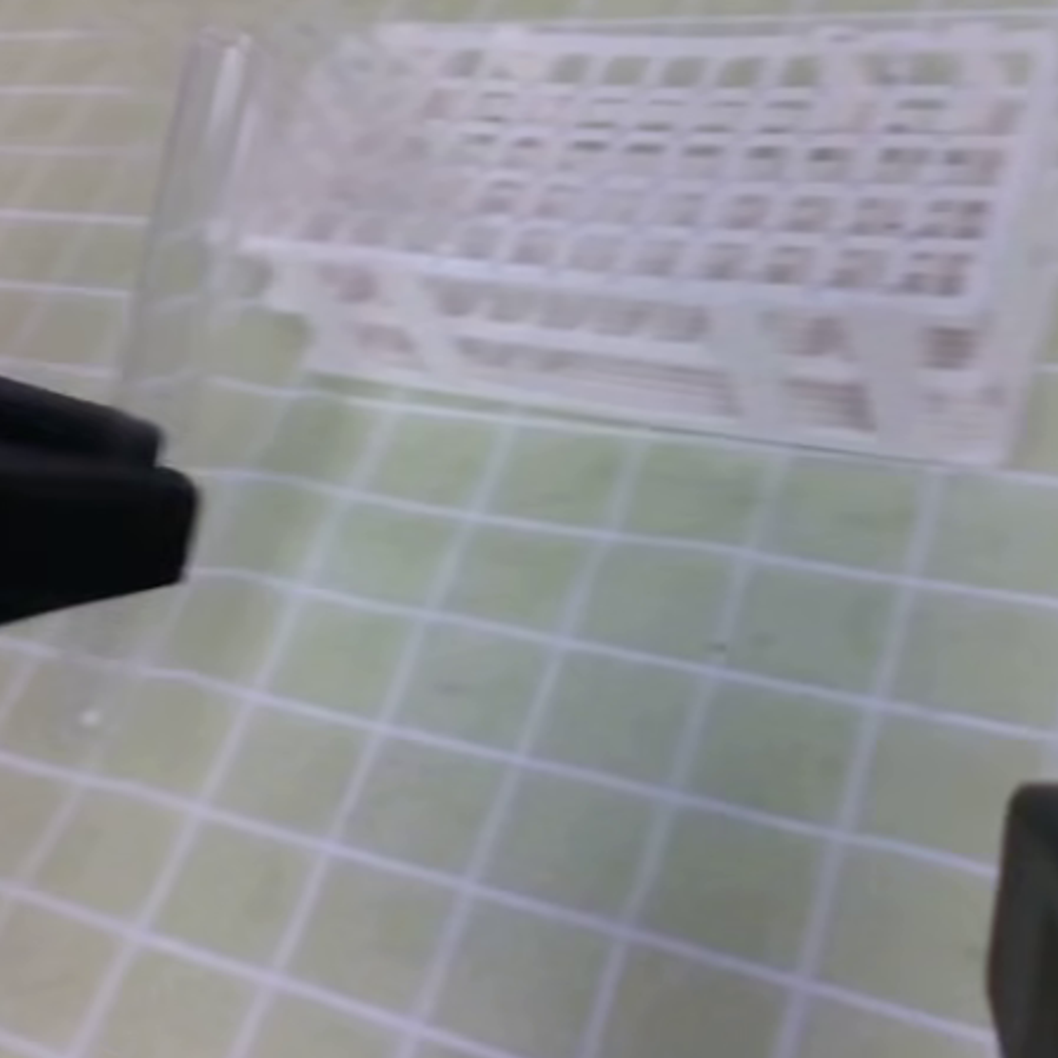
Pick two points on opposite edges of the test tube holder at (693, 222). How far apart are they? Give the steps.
Actual size ≈ 25.3 cm
Edge pixels: (261, 186), (1055, 247)
Apparent size = √((1055 − 261)² + (247 − 186)²) = 796 px
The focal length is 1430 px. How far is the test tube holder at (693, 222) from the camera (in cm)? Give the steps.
Distance = focal length × actual size ÷ apparent size = 1430 × 25.3 ÷ 796 = 45.5 cm
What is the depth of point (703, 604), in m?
0.424
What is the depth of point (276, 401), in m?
0.524
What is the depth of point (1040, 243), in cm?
41.5
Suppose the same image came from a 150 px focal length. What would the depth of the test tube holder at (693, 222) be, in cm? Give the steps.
Distance = focal length × actual size ÷ apparent size = 150 × 25.3 ÷ 796 = 4.8 cm
